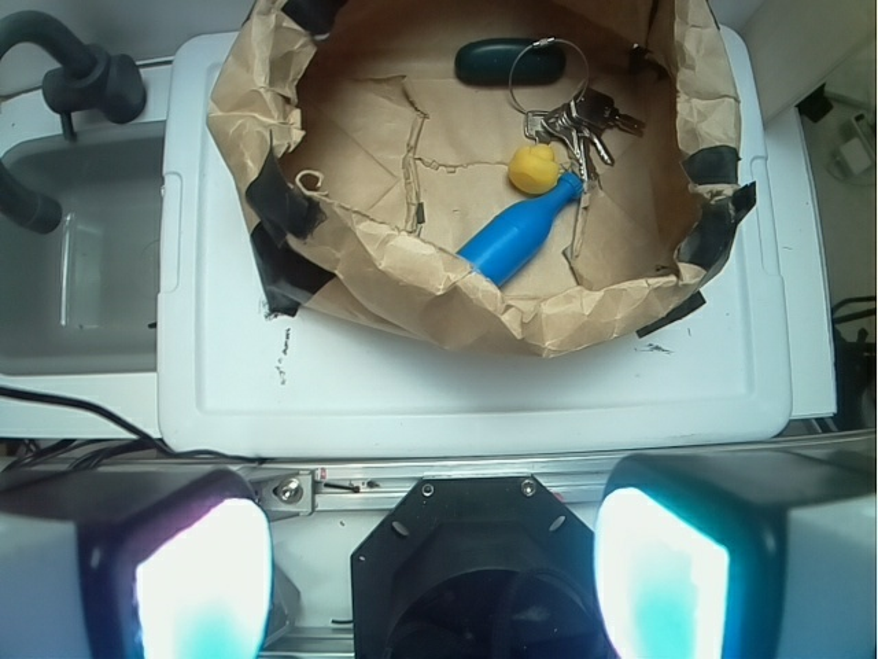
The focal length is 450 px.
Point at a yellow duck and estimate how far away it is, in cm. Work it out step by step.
Pixel: (534, 166)
Endpoints: (508, 170), (561, 170)
Size in pixels = 561 - 508 = 53 px
Actual size: about 3.3 cm
Depth = focal length * actual size / size in pixels = 450 * 3.3 / 53 = 28.0 cm
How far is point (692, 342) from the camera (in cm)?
28.7
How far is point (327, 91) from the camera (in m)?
0.304
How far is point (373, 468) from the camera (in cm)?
28.6
